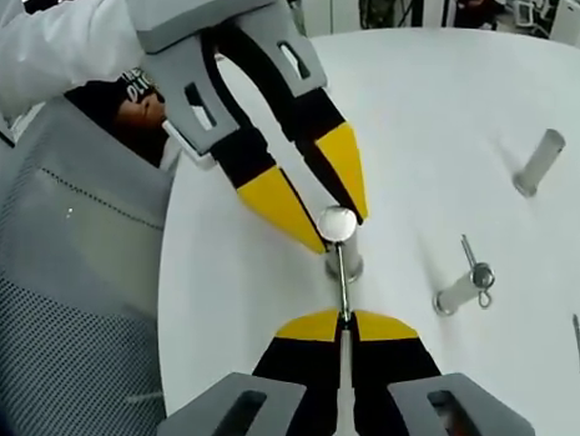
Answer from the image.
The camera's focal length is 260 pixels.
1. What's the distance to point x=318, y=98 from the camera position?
About 12.0cm
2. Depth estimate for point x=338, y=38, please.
About 36.8cm
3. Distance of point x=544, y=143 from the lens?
About 12.4cm
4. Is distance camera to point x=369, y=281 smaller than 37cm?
Yes
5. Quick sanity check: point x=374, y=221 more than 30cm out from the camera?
No
